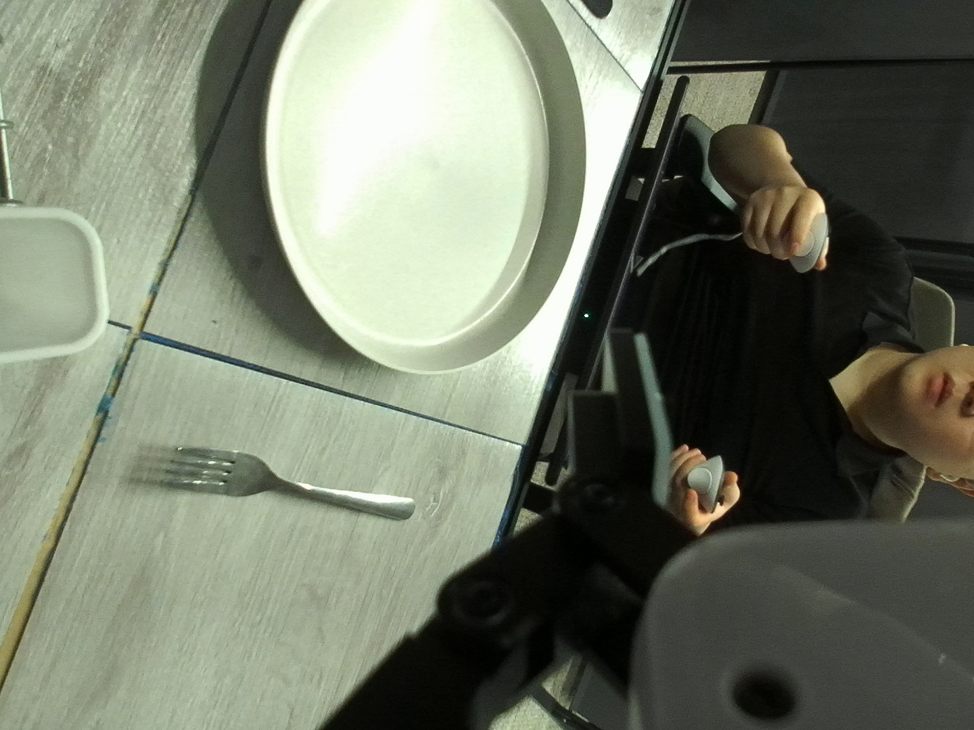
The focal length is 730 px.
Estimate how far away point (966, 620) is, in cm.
7.0
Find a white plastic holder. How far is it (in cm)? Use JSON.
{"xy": [6, 288], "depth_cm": 27.4}
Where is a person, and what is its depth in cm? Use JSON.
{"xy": [791, 339], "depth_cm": 86.2}
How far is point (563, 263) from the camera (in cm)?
53.5
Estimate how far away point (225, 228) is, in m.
0.360
